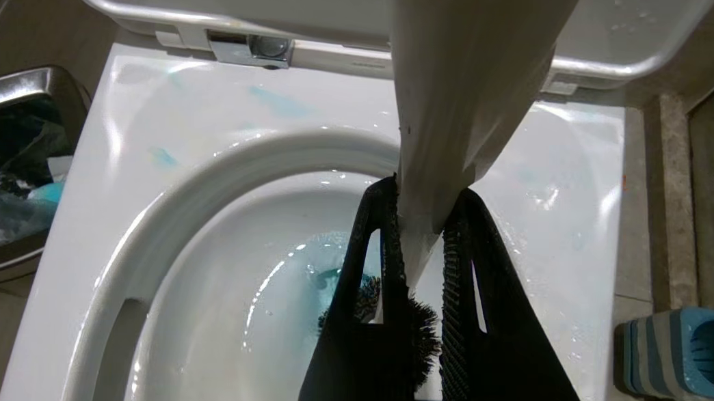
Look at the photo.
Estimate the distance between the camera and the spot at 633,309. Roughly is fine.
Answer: 67 cm
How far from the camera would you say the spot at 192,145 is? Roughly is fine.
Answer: 33 cm
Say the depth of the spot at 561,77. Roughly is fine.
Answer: 31 cm
